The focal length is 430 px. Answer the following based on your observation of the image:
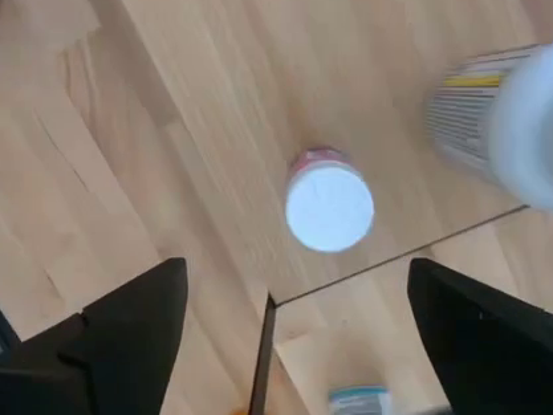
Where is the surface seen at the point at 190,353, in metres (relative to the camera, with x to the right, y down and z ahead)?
(-0.071, 0.120, 0.352)

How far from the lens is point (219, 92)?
25.3 centimetres

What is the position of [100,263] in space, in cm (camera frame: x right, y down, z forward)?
(-14.0, 4.4, 33.5)

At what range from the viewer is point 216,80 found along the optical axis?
0.251 metres

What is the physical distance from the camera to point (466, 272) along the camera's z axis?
1.056 feet

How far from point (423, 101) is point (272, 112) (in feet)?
0.287

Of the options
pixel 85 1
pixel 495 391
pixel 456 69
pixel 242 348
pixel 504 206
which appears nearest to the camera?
pixel 495 391

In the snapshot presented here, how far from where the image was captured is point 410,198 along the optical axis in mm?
265

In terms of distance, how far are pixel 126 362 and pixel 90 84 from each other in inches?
10.93

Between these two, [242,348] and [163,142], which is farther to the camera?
[242,348]

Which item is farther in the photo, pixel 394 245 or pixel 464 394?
pixel 394 245

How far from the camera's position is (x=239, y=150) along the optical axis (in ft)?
0.857

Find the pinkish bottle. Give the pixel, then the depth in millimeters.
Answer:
(329, 208), 187 millimeters

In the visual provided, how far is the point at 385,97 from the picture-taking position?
0.818ft

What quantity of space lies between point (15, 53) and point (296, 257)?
24.5 centimetres

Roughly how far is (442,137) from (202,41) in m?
0.144

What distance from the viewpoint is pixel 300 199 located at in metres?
0.186

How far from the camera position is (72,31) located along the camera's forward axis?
290 millimetres
